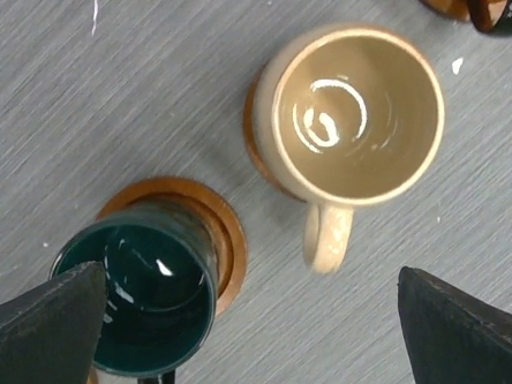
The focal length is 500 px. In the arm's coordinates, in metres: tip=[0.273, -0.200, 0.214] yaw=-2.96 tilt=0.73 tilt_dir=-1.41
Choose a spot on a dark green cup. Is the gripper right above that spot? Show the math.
Dark green cup: pixel (151, 243)
Where the gripper would land: (250, 198)
Error right in the image ≈ -0.067 m
Error up in the image ≈ -0.029 m
Image right, in the arm's axes = (cos(yaw), sin(yaw)) = (cos(-2.96), sin(-2.96)) = (-0.984, -0.181)
Image up, in the arm's axes = (-sin(yaw), cos(yaw)) = (0.181, -0.984)
Move = error right × image right + error up × image up = -0.067 × (-0.984, -0.181) + (-0.029) × (0.181, -0.984) = (0.061, 0.041) m
Target = tip + move = (0.273, -0.200) + (0.061, 0.041) = (0.334, -0.159) m
Distance to move = √(0.061² + 0.041²) = 0.073 m
Lined up (within 0.02 m)? 0.073 ≥ 0.02, so no
